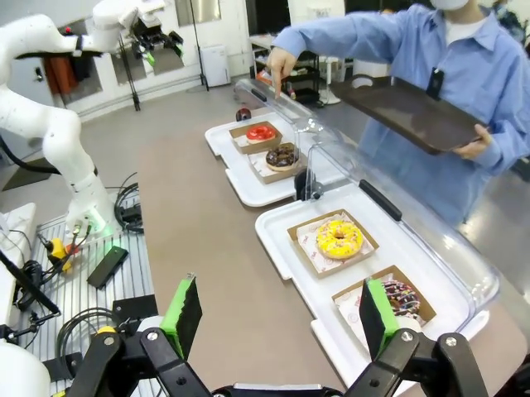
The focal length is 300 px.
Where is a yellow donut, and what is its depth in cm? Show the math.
Pixel: (339, 239)
Opposite edges: (317, 239), (362, 239)
Size in pixels = 362 - 317 = 45 px
True size ≈ 9.1 cm
Distance = focal length × true size / size in pixels = 300 × 9.1 / 45 = 60.7 cm
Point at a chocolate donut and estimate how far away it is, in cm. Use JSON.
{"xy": [282, 157], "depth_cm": 82.7}
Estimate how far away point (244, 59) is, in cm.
432.6
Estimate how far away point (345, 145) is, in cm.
56.8
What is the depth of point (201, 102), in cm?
371.5
